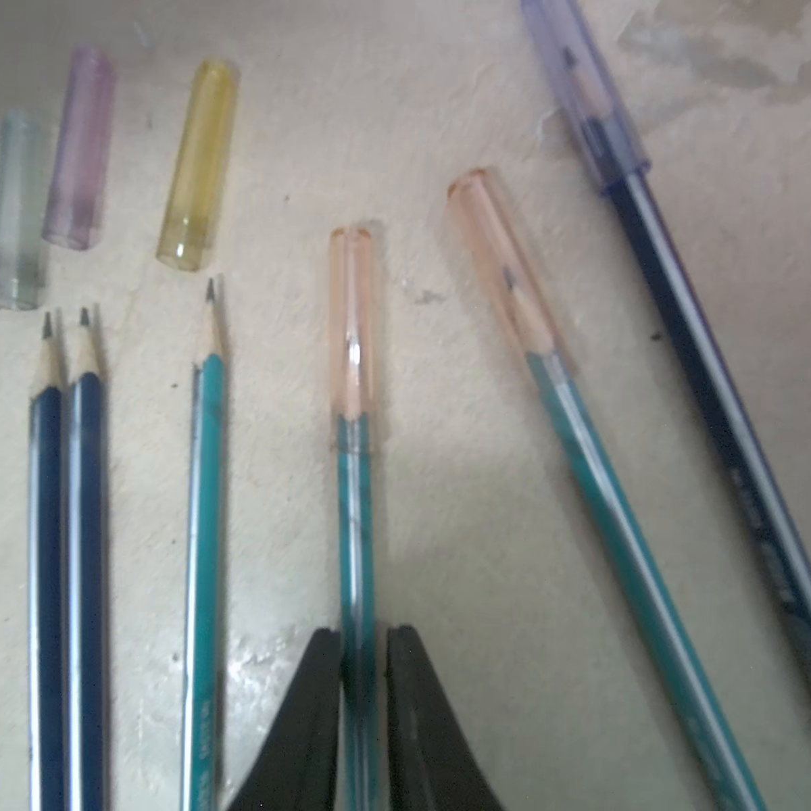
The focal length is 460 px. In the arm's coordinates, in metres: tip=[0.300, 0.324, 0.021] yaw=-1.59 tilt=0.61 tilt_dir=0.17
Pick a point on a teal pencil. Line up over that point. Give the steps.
Teal pencil: pixel (207, 373)
Going straight down, the gripper lands at: (368, 656)
Gap right in the image ≈ -0.037 m
Gap up in the image ≈ 0.057 m
Image right, in the arm's axes = (cos(yaw), sin(yaw)) = (cos(-1.59), sin(-1.59)) = (-0.019, -1.000)
Image up, in the arm's axes = (-sin(yaw), cos(yaw)) = (1.000, -0.019)
Move = gap right × image right + gap up × image up = -0.037 × (-0.019, -1.000) + 0.057 × (1.000, -0.019) = (0.058, 0.036) m
Goal = tip + move = (0.300, 0.324) + (0.058, 0.036) = (0.358, 0.360) m
Length of the move = √(0.058² + 0.036²) = 0.068 m
Already lined up (within 0.02 m)? 0.068 ≥ 0.02, so no
